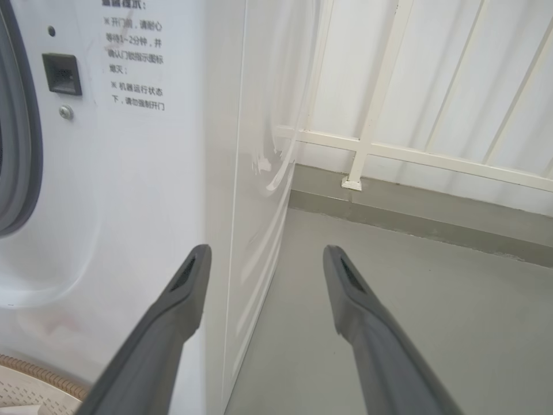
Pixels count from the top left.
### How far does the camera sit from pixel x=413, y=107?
The distance between the lens and pixel x=413, y=107 is 41.8 inches.

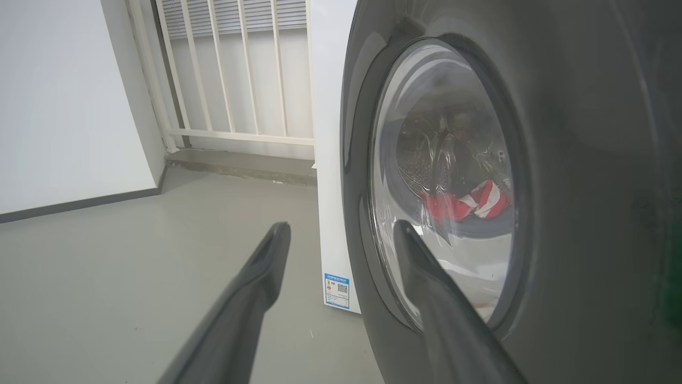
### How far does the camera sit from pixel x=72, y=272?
The distance between the lens and pixel x=72, y=272 is 35.0 inches.

